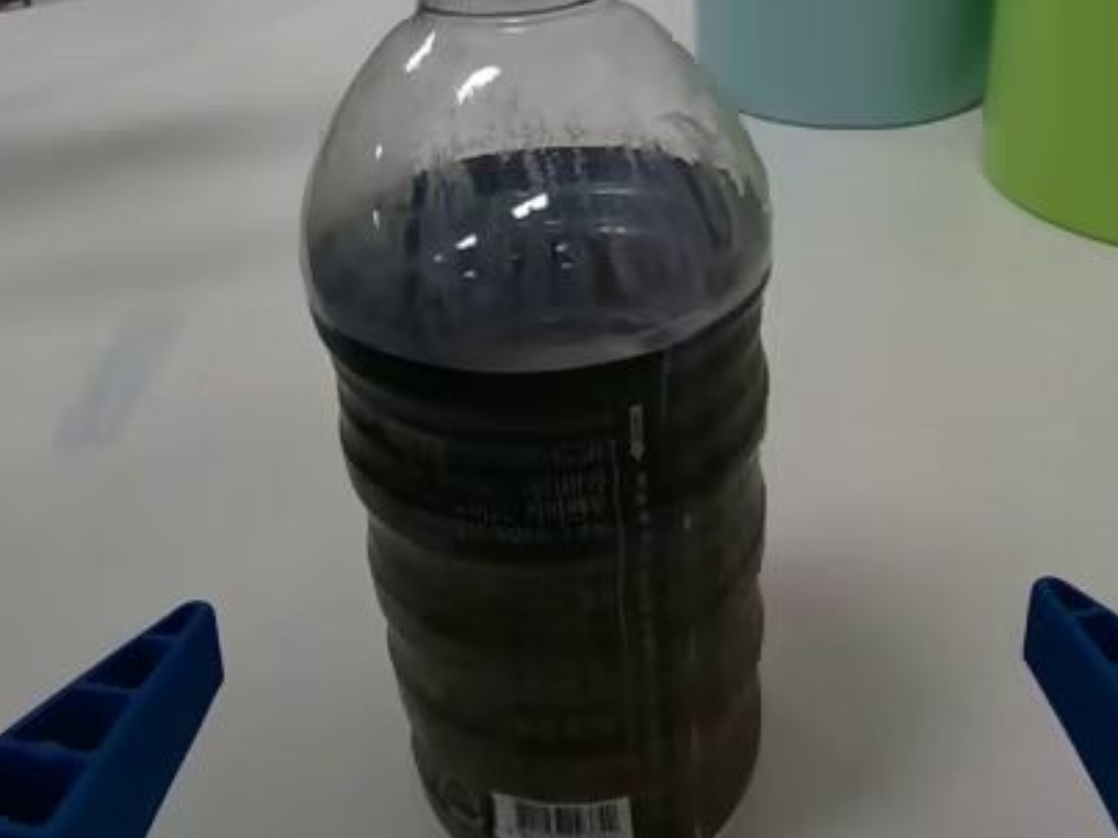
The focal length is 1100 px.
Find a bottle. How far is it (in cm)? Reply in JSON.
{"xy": [532, 272], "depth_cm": 13.2}
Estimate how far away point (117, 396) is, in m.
0.341
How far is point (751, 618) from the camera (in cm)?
18.6
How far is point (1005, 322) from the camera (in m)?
0.355
